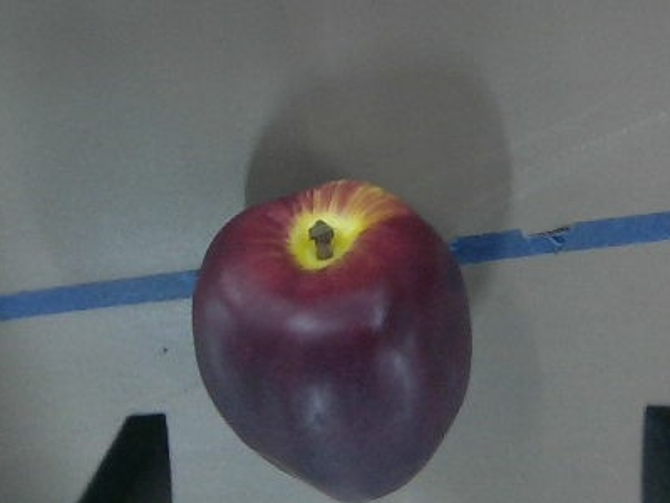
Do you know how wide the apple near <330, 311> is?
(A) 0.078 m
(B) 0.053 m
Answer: A
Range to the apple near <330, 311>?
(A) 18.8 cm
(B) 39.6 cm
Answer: A
